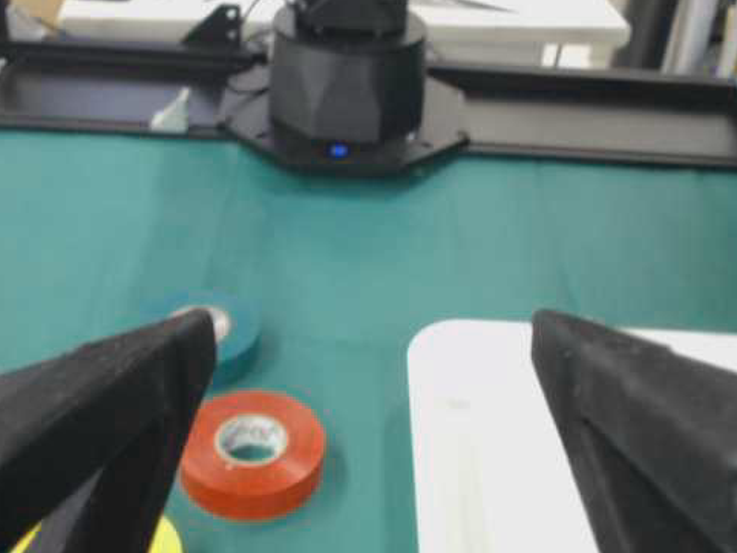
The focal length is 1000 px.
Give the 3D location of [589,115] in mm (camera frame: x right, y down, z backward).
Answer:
(202, -148, -916)

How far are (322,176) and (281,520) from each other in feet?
1.179

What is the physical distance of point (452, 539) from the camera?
1.560 ft

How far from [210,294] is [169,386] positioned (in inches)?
18.71

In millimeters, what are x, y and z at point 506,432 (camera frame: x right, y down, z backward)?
(75, 85, -542)

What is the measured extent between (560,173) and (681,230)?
4.48 inches

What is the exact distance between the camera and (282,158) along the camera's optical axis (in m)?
0.768

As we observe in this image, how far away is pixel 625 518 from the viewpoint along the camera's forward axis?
123mm

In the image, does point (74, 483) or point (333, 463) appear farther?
point (333, 463)

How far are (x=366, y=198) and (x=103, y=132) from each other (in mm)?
230

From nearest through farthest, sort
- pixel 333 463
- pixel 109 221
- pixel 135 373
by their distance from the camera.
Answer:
1. pixel 135 373
2. pixel 333 463
3. pixel 109 221

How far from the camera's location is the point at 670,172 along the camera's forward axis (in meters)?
0.834

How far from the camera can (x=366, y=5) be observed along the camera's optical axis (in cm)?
77.0

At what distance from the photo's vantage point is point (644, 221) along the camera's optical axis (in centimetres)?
75.7

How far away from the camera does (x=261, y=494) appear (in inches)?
18.51

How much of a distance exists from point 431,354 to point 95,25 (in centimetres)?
77.9

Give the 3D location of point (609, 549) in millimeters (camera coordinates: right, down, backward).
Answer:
(30, 34, -124)

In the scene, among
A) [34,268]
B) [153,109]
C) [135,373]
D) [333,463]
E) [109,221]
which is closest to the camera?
[135,373]

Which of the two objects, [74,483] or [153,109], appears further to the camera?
[153,109]

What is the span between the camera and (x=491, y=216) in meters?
0.747

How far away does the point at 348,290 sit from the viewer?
65.3cm

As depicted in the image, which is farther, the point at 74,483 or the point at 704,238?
the point at 704,238

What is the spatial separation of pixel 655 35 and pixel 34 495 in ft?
9.918
